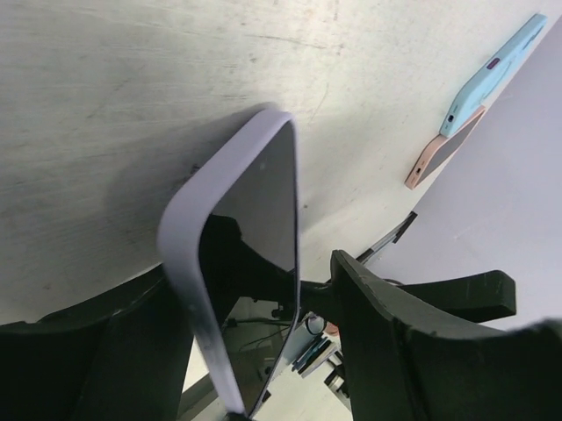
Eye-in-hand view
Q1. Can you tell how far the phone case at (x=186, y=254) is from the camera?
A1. About 9.1 cm

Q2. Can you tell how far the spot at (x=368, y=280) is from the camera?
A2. About 10.4 cm

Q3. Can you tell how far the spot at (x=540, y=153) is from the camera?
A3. About 59.7 cm

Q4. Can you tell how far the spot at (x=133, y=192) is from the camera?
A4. About 10.8 cm

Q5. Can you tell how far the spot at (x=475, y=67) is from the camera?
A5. About 32.7 cm

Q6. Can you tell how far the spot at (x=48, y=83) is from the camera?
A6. About 7.0 cm

